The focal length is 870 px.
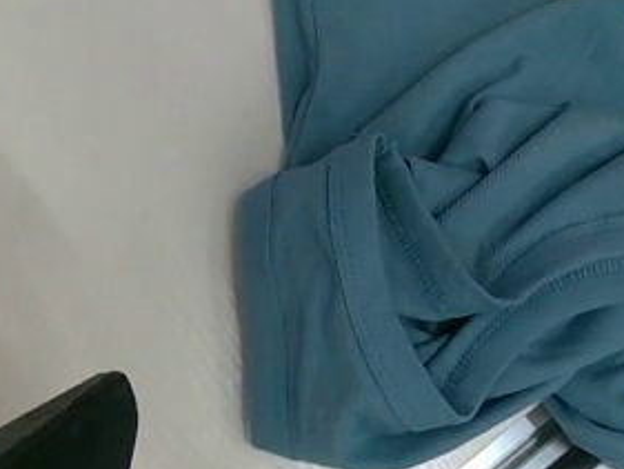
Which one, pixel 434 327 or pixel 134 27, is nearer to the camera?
pixel 434 327

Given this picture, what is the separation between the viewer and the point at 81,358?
370 mm

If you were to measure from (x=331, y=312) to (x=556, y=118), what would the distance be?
0.139 metres

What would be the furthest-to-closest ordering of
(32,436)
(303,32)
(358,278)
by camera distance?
(303,32)
(358,278)
(32,436)

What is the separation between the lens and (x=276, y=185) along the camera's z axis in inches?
14.50

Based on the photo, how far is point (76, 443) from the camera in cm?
12.4

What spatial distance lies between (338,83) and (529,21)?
95mm

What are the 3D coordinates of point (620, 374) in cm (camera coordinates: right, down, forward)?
(13.8, 6.2, 37.1)

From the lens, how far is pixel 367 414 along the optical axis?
0.338m

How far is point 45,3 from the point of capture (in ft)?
1.307

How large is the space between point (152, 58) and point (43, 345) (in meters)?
0.134

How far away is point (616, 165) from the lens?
14.84 inches

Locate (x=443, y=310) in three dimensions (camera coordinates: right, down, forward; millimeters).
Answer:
(54, 31, 349)

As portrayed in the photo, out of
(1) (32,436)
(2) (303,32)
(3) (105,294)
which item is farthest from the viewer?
(2) (303,32)

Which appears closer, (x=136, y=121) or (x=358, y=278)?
(x=358, y=278)

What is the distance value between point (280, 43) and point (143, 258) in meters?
0.117

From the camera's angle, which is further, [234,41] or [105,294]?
[234,41]

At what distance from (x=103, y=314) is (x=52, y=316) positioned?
2.0 cm

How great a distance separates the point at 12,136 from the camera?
38.5 cm

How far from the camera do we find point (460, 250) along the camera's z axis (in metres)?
0.361

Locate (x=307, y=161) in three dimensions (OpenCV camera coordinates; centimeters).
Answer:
(-0.1, -3.2, 39.0)

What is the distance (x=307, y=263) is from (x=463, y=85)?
0.376 ft

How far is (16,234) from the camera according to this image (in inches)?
14.84
